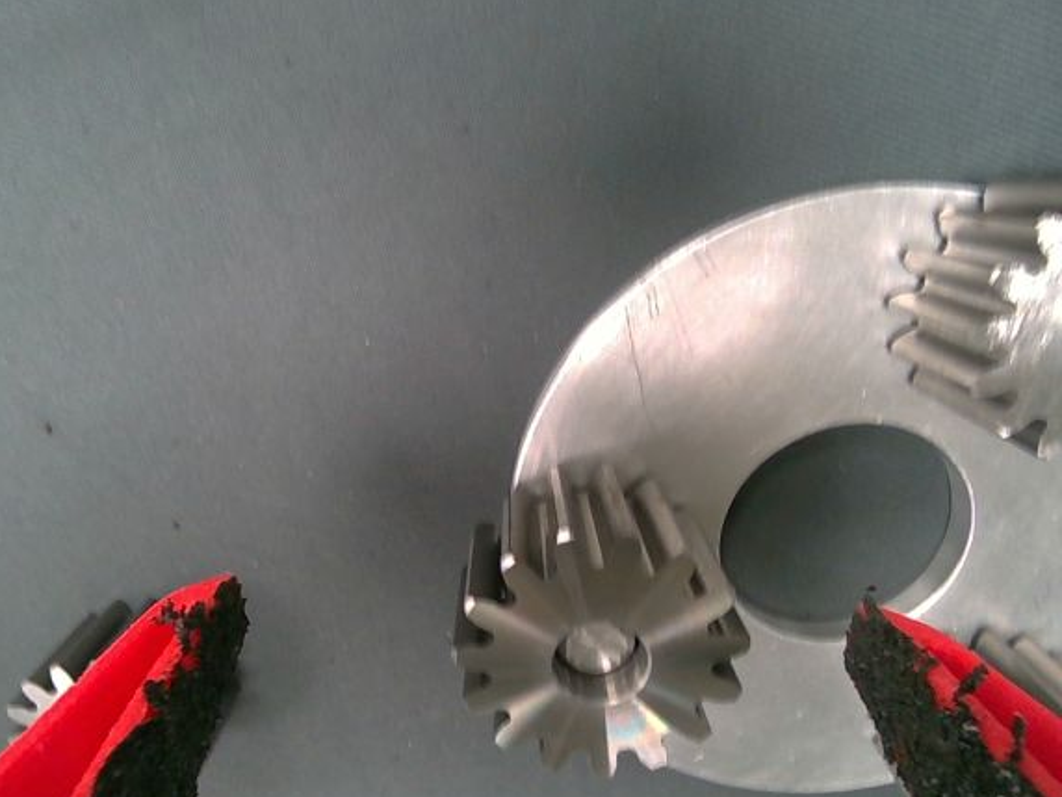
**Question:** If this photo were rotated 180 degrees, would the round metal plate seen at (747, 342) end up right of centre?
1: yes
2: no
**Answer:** 2

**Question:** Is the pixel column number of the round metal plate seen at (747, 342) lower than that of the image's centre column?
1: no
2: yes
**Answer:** 1

